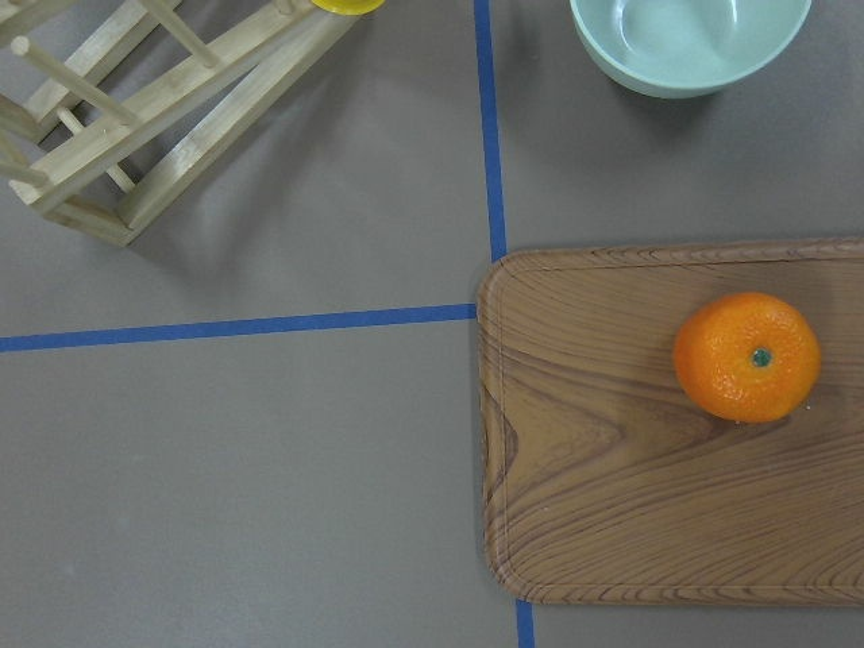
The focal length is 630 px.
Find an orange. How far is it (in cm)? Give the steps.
Location: (748, 357)
Opposite edges: (747, 293), (747, 421)
Size in pixels = 421 − 293 = 128 px
Real size ≈ 6.8 cm
Depth = focal length × real size ÷ size in pixels = 630 × 6.8 ÷ 128 = 33.5 cm
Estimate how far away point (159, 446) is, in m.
0.420
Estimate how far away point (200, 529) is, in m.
0.414
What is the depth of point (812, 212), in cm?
38.8
